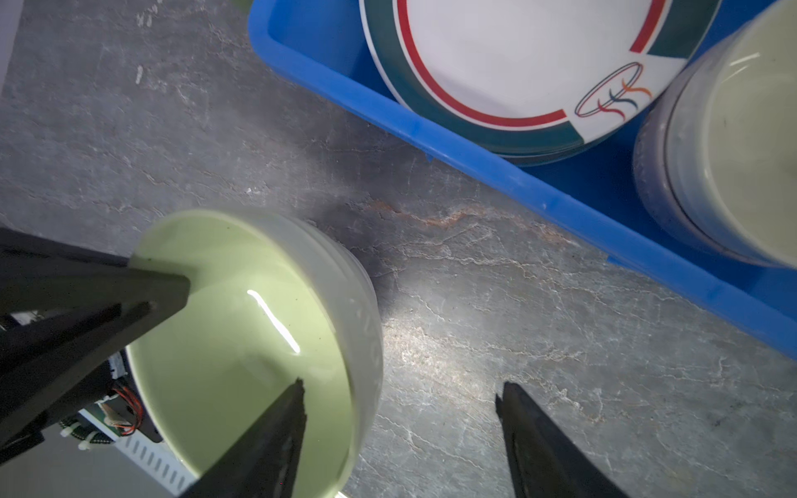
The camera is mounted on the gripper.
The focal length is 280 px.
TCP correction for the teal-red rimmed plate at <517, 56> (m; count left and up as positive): -0.076, +0.105
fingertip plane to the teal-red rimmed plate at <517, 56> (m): 0.147
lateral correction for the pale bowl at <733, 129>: right
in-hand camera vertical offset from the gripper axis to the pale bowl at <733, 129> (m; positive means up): +0.074
